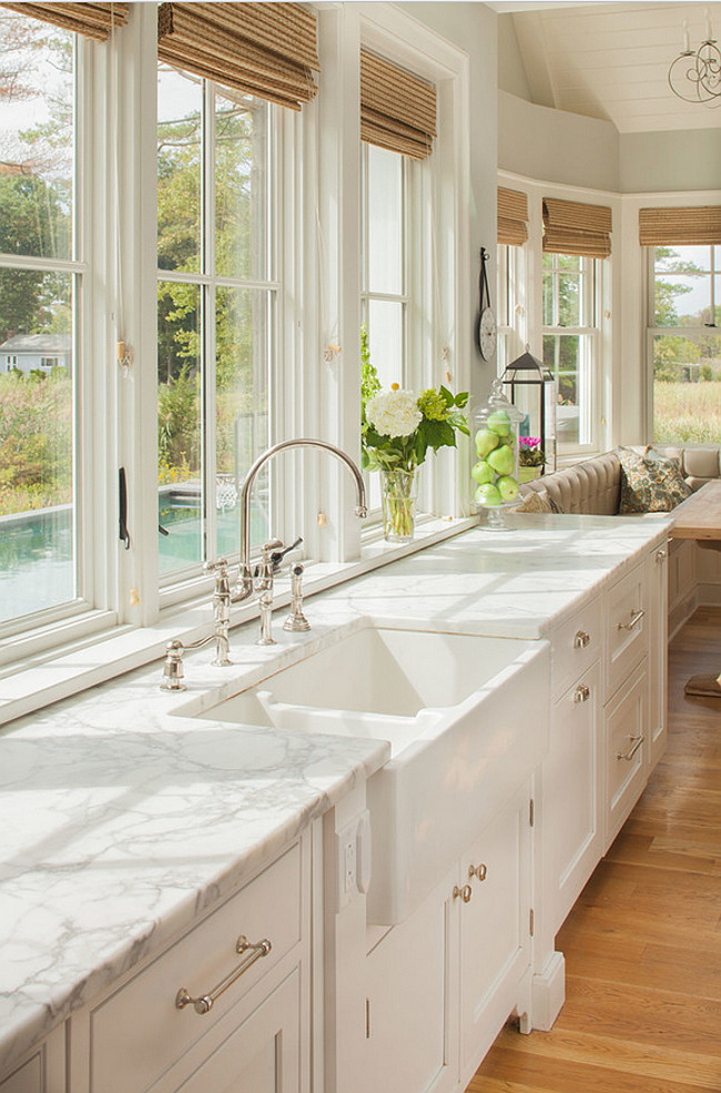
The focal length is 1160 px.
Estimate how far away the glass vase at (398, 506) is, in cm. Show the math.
Edge pixels: (398, 469), (398, 542)
Actual size ≈ 21.6 cm
Size in pixels = 542 − 469 = 73 px
Depth = focal length × actual size / size in pixels = 1160 × 21.6 / 73 = 343.2 cm
